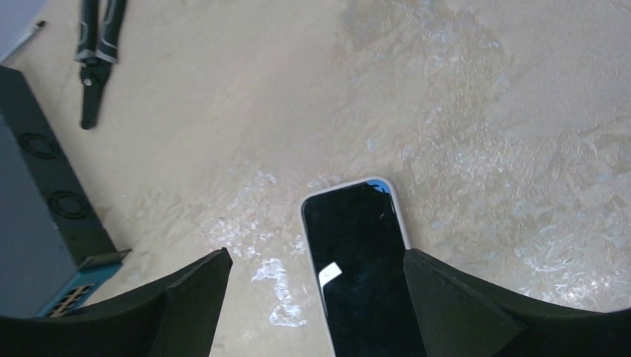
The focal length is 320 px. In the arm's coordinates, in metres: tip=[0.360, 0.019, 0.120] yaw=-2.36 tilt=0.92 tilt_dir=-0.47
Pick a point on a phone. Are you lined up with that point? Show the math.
Phone: pixel (356, 234)
Spot straight below the gripper: (367, 223)
Offset right in the image ≈ -0.008 m
Offset up in the image ≈ -0.009 m
Image right, in the arm's axes = (cos(yaw), sin(yaw)) = (cos(-2.36), sin(-2.36)) = (-0.710, -0.704)
Image up, in the arm's axes = (-sin(yaw), cos(yaw)) = (0.704, -0.710)
Move = offset right · image right + offset up · image up = -0.008 · (-0.710, -0.704) + (-0.009) · (0.704, -0.710) = (-0.001, 0.012) m
Target = tip + move = (0.360, 0.019) + (-0.001, 0.012) = (0.359, 0.031) m
Distance to move = √((-0.001)² + 0.012²) = 0.012 m
Lined up (within 0.02 m)? 0.012 < 0.02, so yes
